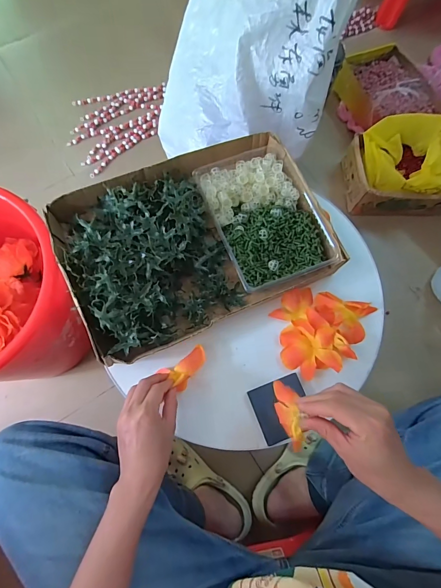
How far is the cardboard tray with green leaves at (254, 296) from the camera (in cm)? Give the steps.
Edges: (69, 291), (312, 191)
Actual span ≈ 42.2 cm
Apparent span = √((312 − 69)² + (291 − 191)²) = 263 px
Focal length ≈ 320 px
Depth = focal length × actual span ÷ apparent span = 320 × 42.2 ÷ 263 = 51.3 cm
